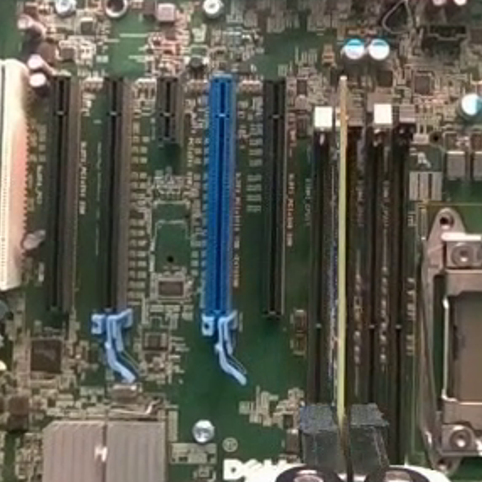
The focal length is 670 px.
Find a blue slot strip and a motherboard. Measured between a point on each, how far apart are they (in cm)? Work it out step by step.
Blue slot strip: at (218, 315), depth: about 24.8 cm
Motherboard: at (230, 203), depth: about 25.3 cm
Difference in the image plane: about 4.2 cm
Depth difference = 25.3 - 24.8 = 0.5 cm
Total distance = sqrt(difference in the image plane^2 + depth difference^2) = sqrt(4.2^2 + 0.5^2) = 4.2 cm
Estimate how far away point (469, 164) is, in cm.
26.0
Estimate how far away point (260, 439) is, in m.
0.256
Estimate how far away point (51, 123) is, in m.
0.251
